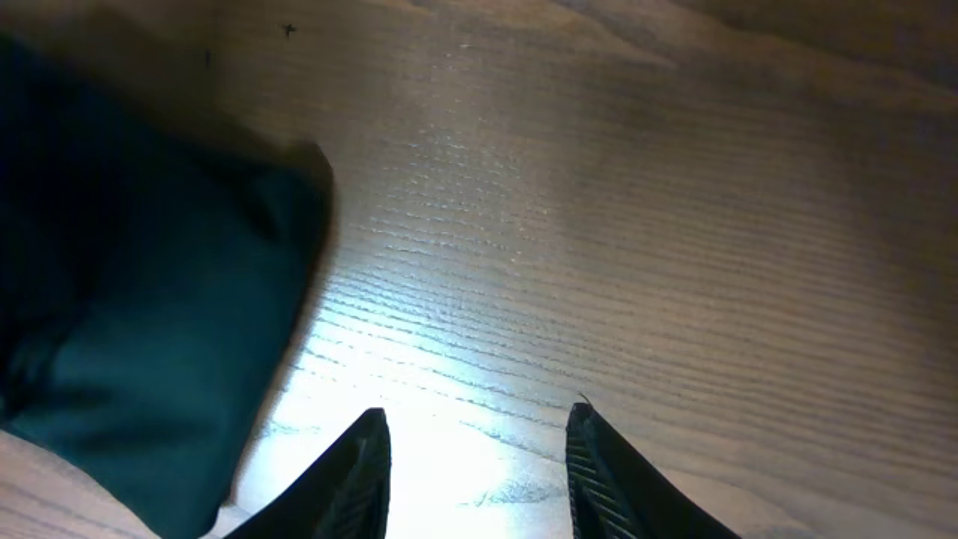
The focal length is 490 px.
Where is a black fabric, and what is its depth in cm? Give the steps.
Position in the image: (160, 232)
Edge pixels: (33, 441), (172, 139)
Apparent size = √((172 − 33)² + (441 − 139)²) = 332 px
Physical size ≈ 15.1 cm
Depth = focal length × physical size / apparent size = 490 × 15.1 / 332 = 22.3 cm
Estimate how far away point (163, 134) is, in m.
0.212
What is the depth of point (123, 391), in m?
0.213
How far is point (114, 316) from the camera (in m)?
0.207
